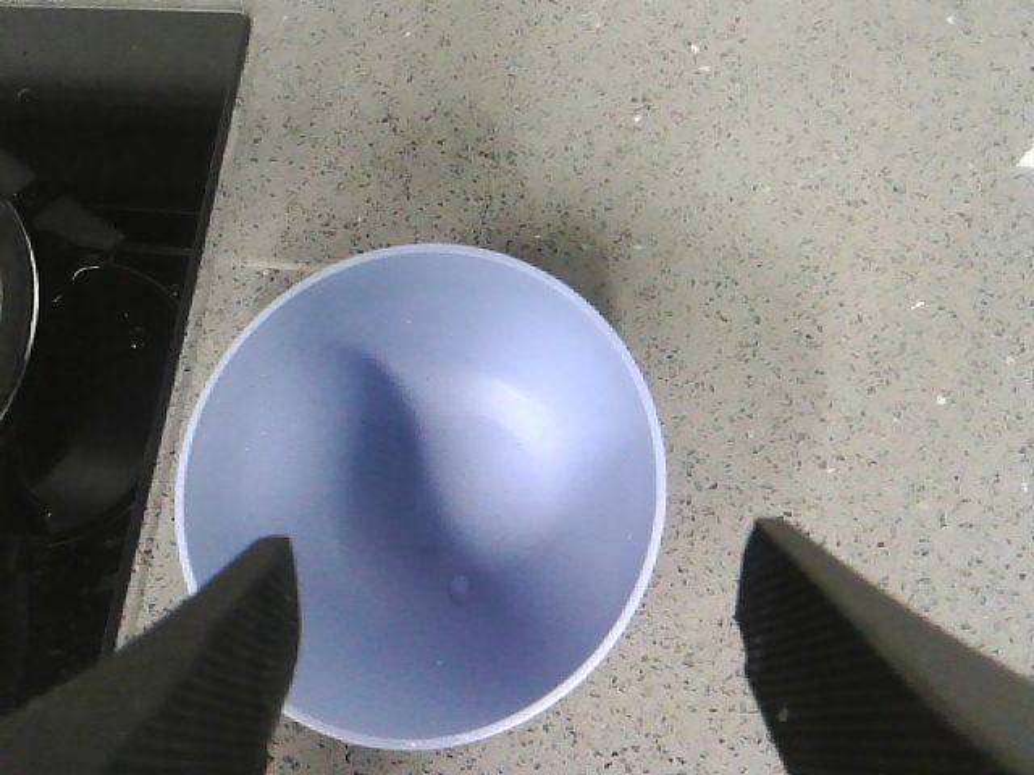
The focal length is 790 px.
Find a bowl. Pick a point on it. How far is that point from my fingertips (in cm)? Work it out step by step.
Where the fingertips would meet: pixel (527, 585), depth ≈ 11.7 cm
Bowl: pixel (432, 418), depth ≈ 30.6 cm
Ahead = object depth − fingertip depth = 30.6 − 11.7 = 18.9 cm
Right of the fingertips ≈ -3.6 cm
Down from the fingertips ≈ -1.3 cm
Distance = √(ahead² + right² + down²) = √(18.9² + (-3.6)² + (-1.3)²) = 19.3 cm
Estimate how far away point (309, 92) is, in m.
0.360
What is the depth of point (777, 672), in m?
0.103
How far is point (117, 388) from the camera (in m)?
0.330
